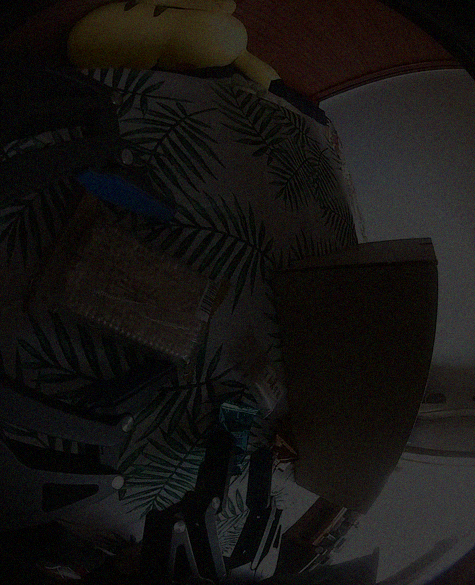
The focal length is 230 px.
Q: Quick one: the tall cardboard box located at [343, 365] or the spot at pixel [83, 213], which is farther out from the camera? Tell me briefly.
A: I think the tall cardboard box located at [343, 365].
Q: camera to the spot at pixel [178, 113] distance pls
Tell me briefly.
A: It's roughly 4.7 inches from the lens.
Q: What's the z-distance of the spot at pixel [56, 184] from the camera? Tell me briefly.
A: It's 3.1 inches away.
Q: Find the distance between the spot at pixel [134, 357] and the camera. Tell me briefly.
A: 4.3 inches, roughly.
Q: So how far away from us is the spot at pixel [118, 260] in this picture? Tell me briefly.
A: Somewhere near 3.4 inches.
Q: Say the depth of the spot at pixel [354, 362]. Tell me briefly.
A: 5.1 inches.
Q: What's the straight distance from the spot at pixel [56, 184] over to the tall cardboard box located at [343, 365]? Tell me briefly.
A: Roughly 8.1 inches.
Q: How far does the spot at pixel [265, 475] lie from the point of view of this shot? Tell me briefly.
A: Somewhere near 5.0 inches.
